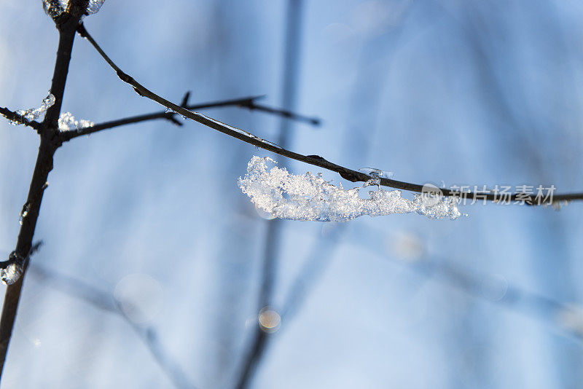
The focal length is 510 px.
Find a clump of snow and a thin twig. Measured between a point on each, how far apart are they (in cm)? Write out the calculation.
Clump of snow: at (329, 197), depth ≈ 14.4 cm
Thin twig: at (196, 106), depth ≈ 15.0 cm
Difference across the image ≈ 4.7 cm
Depth difference = 15.0 − 14.4 = 0.6 cm
Straight-line distance = √(difference across the image² + depth difference²) = √(4.7² + 0.6²) = 4.7 cm
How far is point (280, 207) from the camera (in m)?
0.147
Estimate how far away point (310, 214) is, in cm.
14.4
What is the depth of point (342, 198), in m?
0.143
